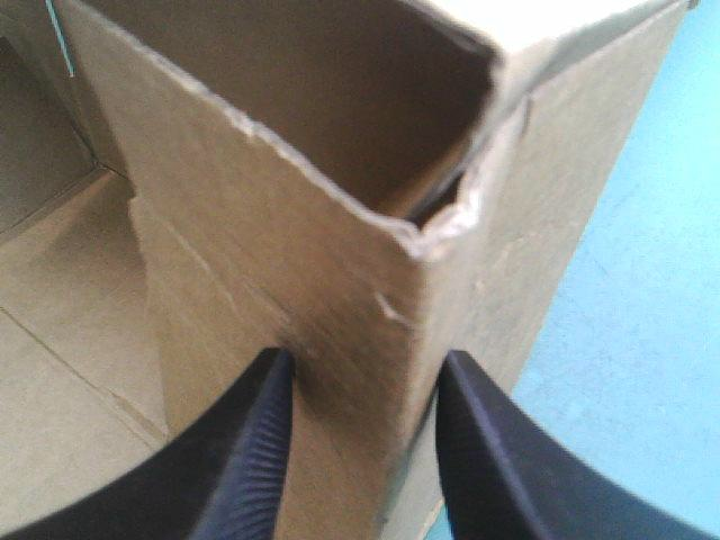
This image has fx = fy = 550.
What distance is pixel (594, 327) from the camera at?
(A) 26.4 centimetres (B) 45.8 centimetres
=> (A) 26.4 centimetres
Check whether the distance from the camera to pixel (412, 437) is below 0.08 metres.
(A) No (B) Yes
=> (A) No
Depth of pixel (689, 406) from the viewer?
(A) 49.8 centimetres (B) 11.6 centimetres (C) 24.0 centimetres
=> (C) 24.0 centimetres
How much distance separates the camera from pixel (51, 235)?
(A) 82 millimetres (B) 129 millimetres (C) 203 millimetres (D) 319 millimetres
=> (D) 319 millimetres
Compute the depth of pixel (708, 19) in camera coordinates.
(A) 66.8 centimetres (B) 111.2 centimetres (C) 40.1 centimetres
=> (C) 40.1 centimetres
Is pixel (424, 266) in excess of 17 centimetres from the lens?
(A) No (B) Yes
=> (A) No
